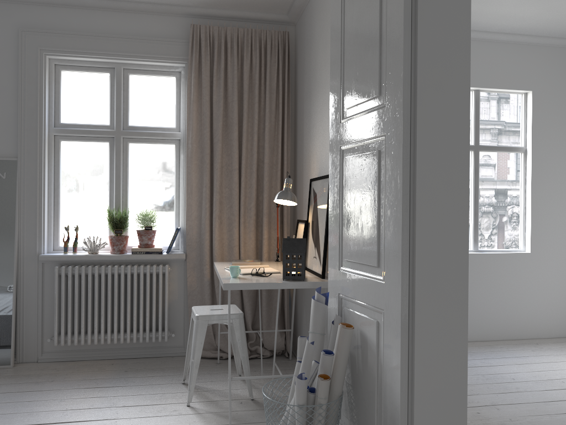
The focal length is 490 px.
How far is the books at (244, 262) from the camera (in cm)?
361.6
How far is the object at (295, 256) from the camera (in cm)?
283.1
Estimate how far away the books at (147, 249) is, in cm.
390.8
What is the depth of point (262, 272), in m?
2.948
